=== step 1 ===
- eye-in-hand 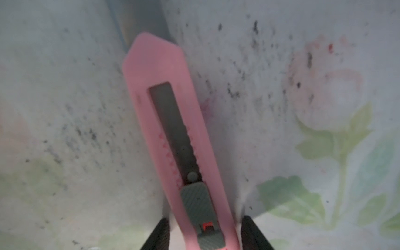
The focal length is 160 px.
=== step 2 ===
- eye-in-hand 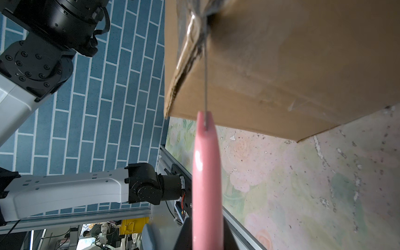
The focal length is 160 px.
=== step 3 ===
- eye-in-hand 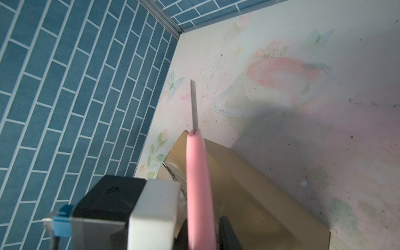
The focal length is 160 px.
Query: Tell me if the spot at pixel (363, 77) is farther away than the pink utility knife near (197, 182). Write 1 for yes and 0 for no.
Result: 1
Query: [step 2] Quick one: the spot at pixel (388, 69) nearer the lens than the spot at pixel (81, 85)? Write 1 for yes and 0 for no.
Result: 1
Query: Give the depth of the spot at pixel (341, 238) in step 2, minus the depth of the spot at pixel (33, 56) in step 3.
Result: -316 mm
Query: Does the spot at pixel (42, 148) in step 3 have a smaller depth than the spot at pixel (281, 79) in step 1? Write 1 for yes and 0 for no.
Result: 0
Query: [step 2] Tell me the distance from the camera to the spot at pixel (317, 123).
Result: 147 mm
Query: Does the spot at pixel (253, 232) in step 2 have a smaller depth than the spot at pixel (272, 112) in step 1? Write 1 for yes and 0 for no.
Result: 0
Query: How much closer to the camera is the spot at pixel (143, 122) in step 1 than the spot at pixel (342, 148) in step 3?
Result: 197 mm
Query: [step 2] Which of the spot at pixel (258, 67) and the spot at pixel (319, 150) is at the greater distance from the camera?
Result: the spot at pixel (319, 150)
